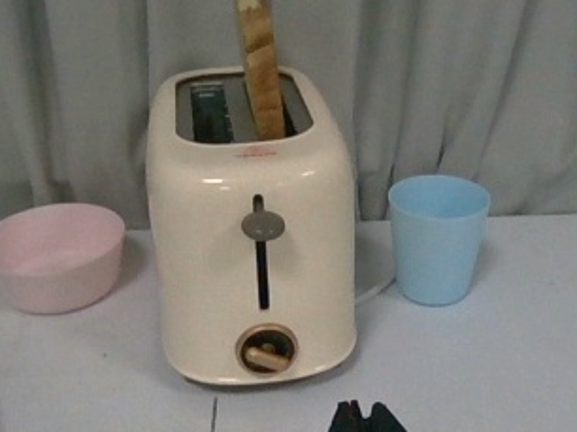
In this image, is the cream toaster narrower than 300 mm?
yep
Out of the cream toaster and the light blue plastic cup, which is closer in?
the cream toaster
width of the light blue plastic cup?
65 mm
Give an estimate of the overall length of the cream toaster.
192 mm
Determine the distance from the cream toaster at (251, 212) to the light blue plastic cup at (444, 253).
190 mm
